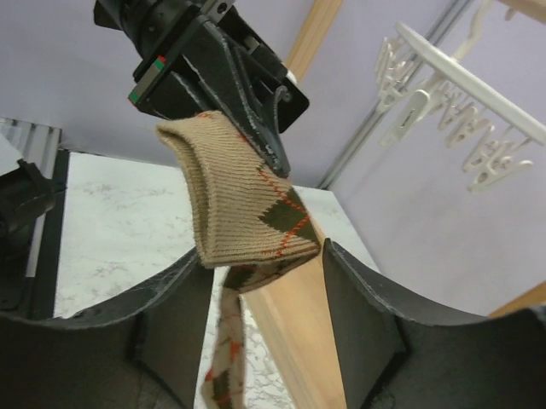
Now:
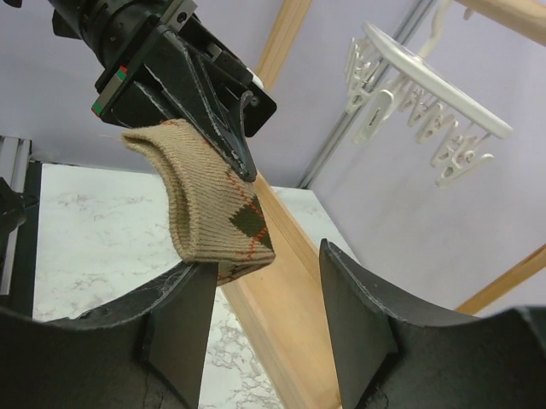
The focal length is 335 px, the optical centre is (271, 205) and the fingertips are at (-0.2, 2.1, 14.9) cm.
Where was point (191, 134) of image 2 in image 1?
[225, 127]
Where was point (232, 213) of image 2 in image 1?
[262, 210]
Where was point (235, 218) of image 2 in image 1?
[265, 215]
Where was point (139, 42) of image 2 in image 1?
[178, 32]
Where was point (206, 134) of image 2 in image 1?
[241, 127]
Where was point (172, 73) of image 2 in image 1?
[210, 64]
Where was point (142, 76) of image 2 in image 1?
[179, 66]
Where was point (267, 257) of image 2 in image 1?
[304, 250]
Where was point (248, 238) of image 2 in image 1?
[281, 233]
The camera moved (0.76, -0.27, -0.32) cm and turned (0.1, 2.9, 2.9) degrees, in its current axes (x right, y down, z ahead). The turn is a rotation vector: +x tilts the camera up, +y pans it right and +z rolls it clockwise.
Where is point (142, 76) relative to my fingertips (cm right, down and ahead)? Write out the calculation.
Match in image 1: (179, 66)
Lens distortion: small, but the shift is too small to rely on once the turn is undone
Estimated depth ≈ 16.9 cm
Right of the camera = (x − centre x) × depth ÷ focal length = (142 − 271) × 16.9 ÷ 335 = -6.5 cm
Down from the camera = (y − centre y) × depth ÷ focal length = (76 − 205) × 16.9 ÷ 335 = -6.5 cm
Offset = (right, down, depth) − fingertips = (-6.5, -6.5, 16.9) − (-0.2, 2.1, 14.9) = (-6.3, -8.6, 2.0) cm
Between the fingers? no
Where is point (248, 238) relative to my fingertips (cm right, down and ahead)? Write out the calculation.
Match in image 1: (281, 233)
Lens distortion: small
Corrected for the turn = (281, 233) rotated by (-0.1, -2.9, -2.9) degrees = (265, 233)
Parallax in x = 265 − 248 = 17 px
Pixels from centre = 265 − 271 = -6 px
Depth = (focal length × move right − pixels from centre × move ahead) ÷ parallax = (335 × 0.76 − (-6) × (-0.32)) ÷ 17 = (254.6 − 1.92) ÷ 17 = 252.68 ÷ 17 = 14.9 cm
Right of the camera = (x − centre x) × depth ÷ focal length = (248 − 271) × 14.9 ÷ 335 = -1.0 cm
Down from the camera = (y − centre y) × depth ÷ focal length = (238 − 205) × 14.9 ÷ 335 = 1.5 cm
Offset = (right, down, depth) − fingertips = (-1.0, 1.5, 14.9) − (-0.2, 2.1, 14.9) = (-0.8, -0.6, 0.0) cm
Between the fingers? yes
